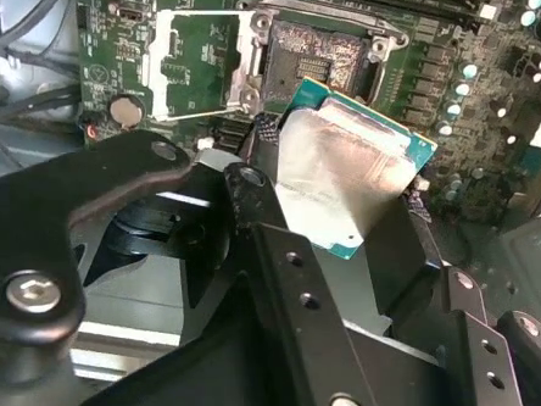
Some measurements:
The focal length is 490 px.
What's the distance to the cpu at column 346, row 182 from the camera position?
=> 14.6 centimeters, roughly.
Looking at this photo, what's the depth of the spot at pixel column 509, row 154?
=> 32.0 centimeters from the camera.
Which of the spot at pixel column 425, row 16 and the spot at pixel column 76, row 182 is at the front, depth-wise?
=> I'd say the spot at pixel column 76, row 182.
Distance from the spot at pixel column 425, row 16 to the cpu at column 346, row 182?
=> 17.6 centimeters
